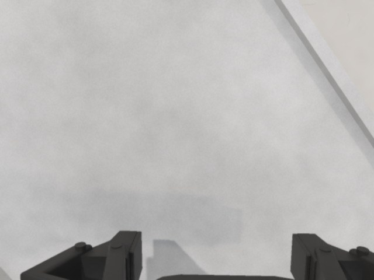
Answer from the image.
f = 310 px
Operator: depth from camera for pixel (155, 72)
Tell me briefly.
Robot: Estimated at 15.8 cm.
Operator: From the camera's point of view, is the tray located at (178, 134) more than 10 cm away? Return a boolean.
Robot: True
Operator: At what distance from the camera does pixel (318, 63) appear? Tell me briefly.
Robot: Pixel (318, 63) sits about 15.6 cm away.
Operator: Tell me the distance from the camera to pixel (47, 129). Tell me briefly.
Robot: It's about 16.3 cm away.
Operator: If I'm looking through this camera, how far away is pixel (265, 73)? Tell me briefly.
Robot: Somewhere near 15.8 cm.
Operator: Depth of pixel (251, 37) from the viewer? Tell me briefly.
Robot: Pixel (251, 37) sits about 15.6 cm away.
